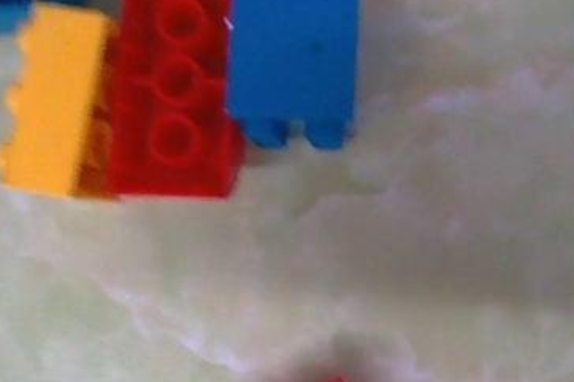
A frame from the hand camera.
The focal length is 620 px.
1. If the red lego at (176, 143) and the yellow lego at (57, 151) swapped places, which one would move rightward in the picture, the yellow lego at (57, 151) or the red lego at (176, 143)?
the yellow lego
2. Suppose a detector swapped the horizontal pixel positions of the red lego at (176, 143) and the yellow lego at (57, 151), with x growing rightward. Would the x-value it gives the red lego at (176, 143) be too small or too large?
too small
